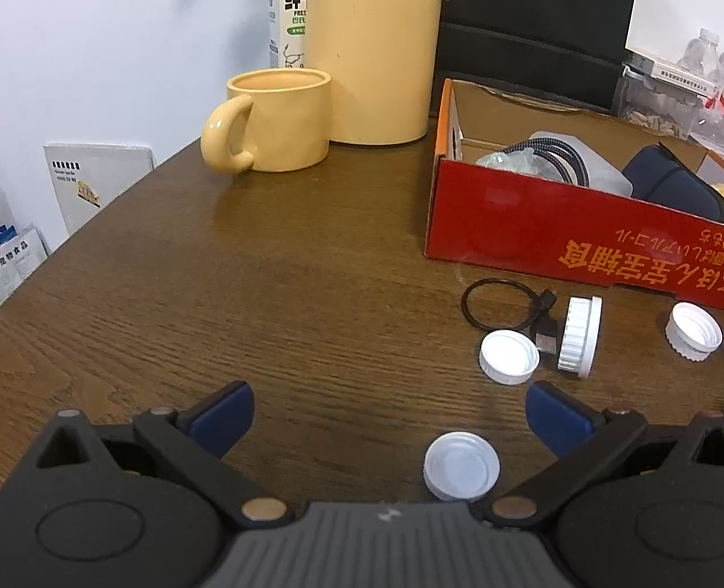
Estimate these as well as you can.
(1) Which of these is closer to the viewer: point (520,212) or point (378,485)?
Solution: Point (378,485)
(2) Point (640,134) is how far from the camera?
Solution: Roughly 37.5 centimetres
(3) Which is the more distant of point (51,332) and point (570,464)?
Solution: Point (51,332)
